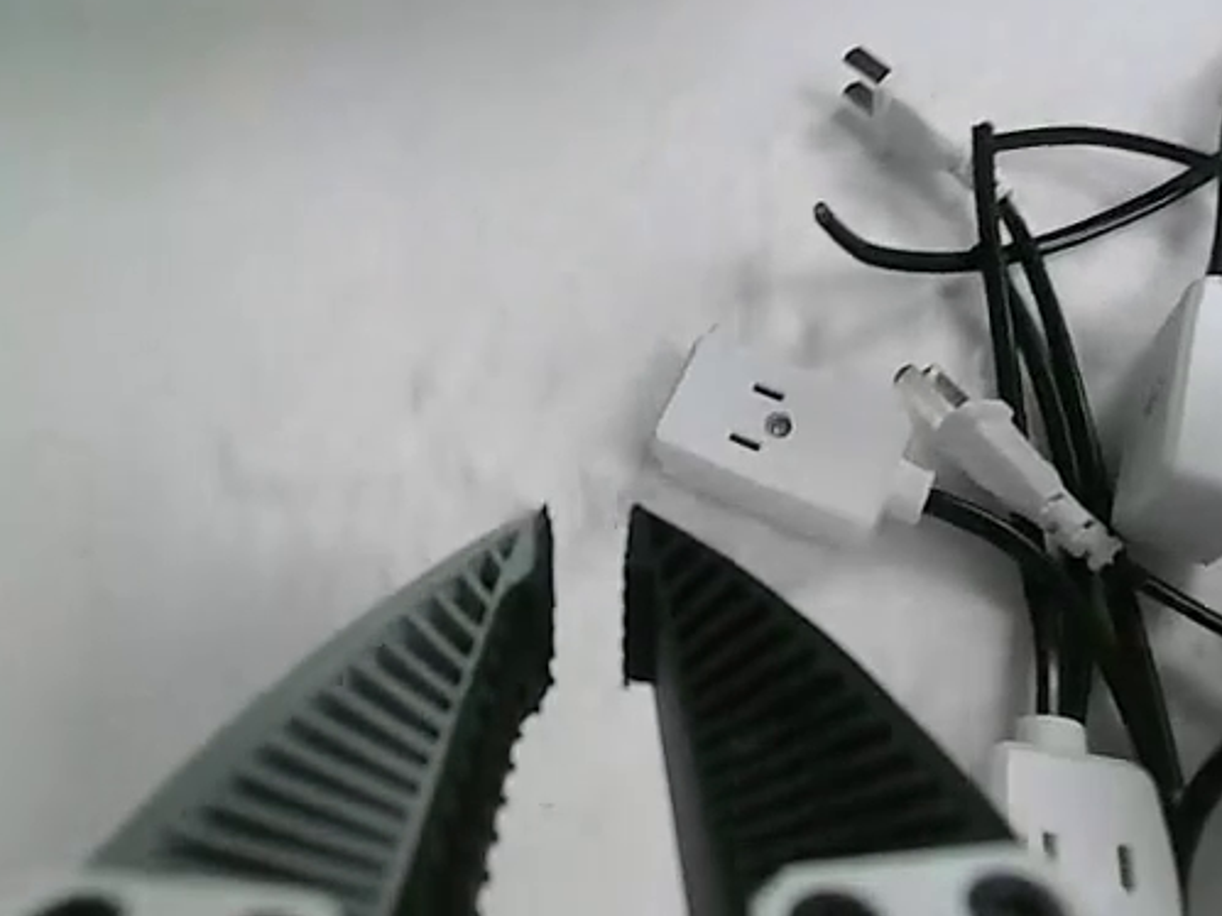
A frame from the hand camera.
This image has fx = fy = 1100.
<question>Would the plug get closer to the centre if the camera's view shifted left?
[a] no
[b] yes</question>
<answer>a</answer>
<question>If this photo were mirrored top-to-bottom, would the plug appear on the left or right of the socket?
[a] left
[b] right</question>
<answer>b</answer>
